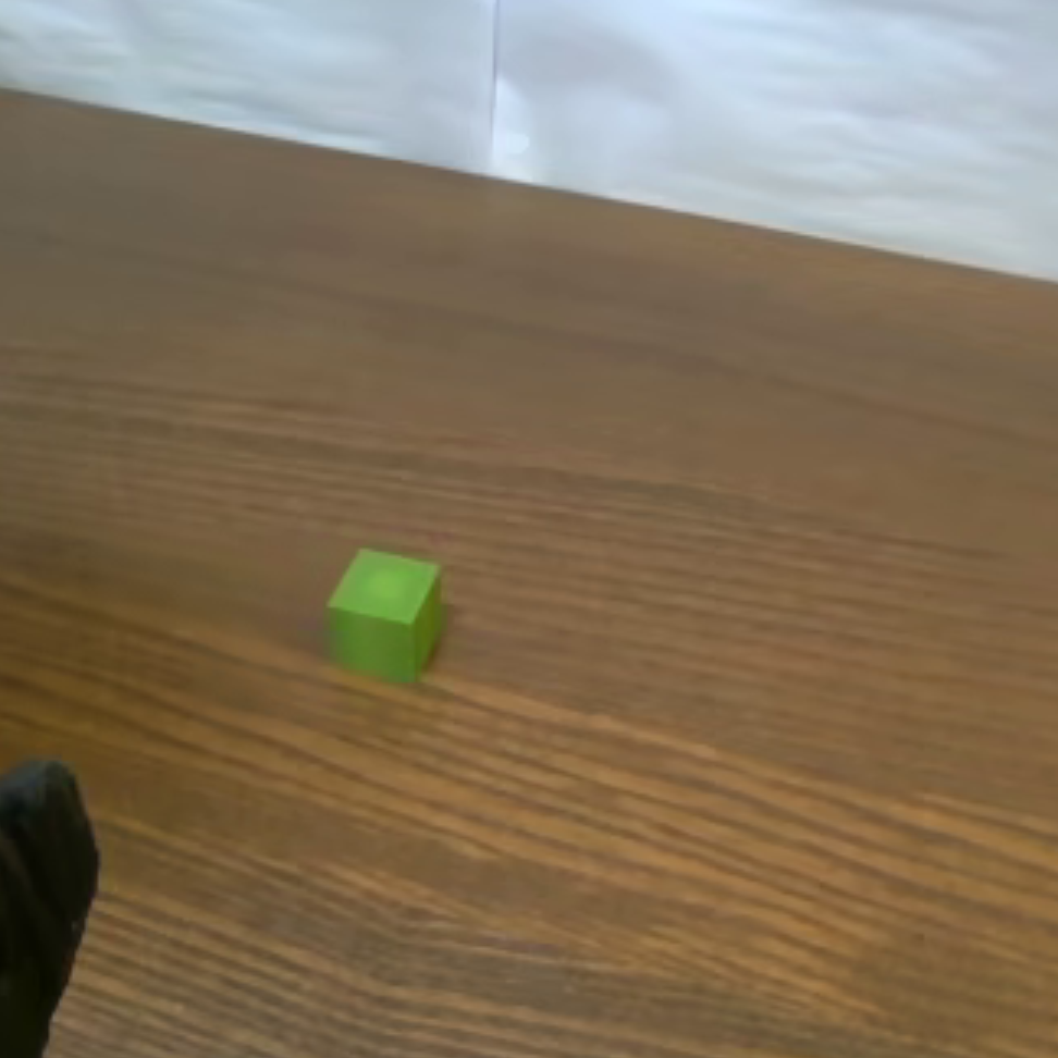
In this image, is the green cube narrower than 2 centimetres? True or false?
false
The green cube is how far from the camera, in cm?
32.0
